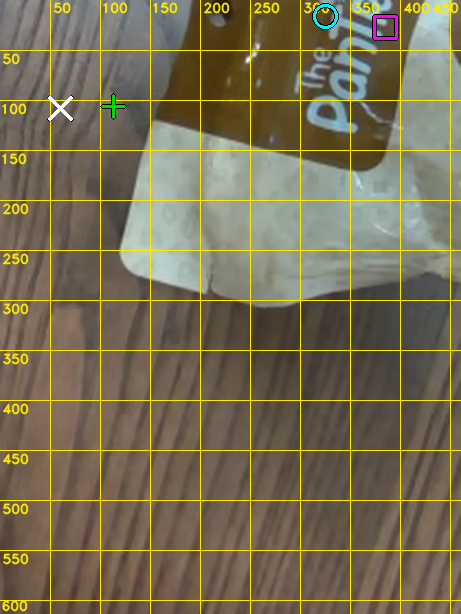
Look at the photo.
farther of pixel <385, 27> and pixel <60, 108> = Pixel <60, 108>.
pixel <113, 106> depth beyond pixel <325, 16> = 33 mm.
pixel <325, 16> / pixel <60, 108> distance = 82 mm.
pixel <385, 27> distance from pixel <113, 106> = 82 mm.
